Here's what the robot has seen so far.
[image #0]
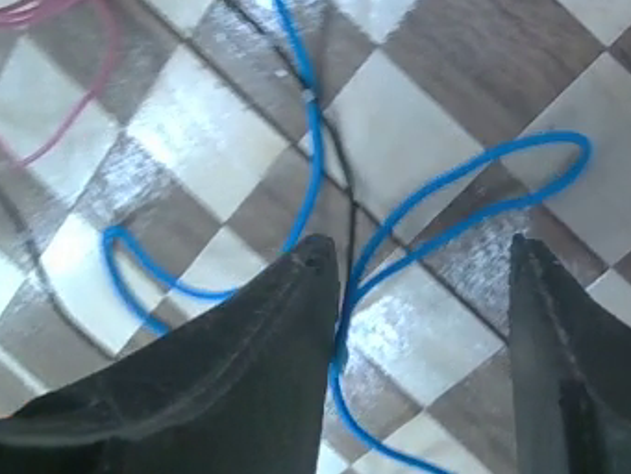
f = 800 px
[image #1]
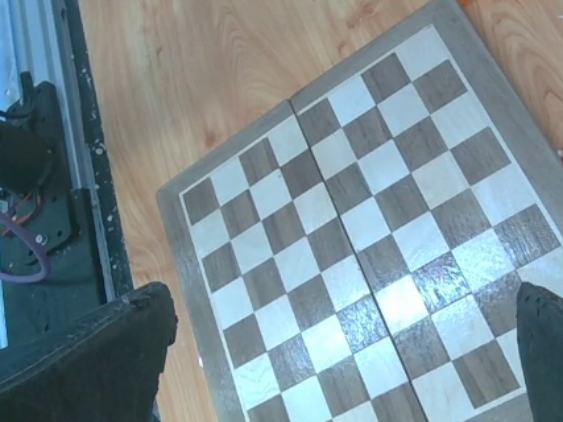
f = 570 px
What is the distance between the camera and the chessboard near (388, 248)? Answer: around 36.9 cm
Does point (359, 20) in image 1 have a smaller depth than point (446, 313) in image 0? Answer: no
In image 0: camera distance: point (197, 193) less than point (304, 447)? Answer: no
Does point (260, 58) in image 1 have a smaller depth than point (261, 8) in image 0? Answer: no
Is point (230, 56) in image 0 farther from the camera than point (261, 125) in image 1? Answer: no
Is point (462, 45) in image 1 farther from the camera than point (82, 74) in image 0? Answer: yes
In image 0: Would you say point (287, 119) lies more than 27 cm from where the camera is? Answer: no
